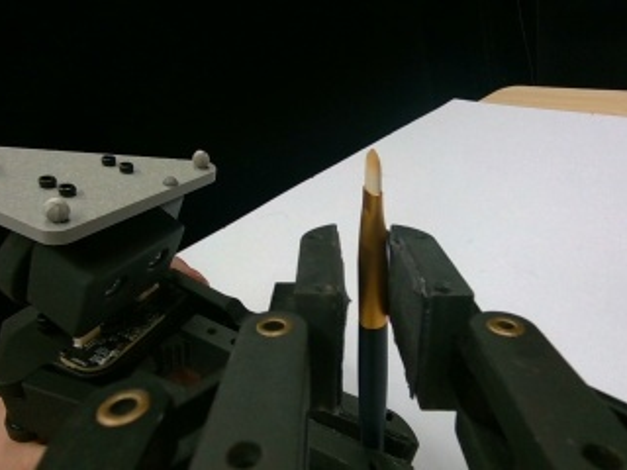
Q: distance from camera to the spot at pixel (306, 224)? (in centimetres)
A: Roughly 45 centimeters.
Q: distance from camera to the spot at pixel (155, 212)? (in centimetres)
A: Roughly 13 centimeters.
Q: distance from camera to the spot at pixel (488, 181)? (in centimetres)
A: Roughly 40 centimeters.
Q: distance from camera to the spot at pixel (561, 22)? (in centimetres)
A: Roughly 131 centimeters.
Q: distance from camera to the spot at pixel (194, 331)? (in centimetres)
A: Roughly 16 centimeters.
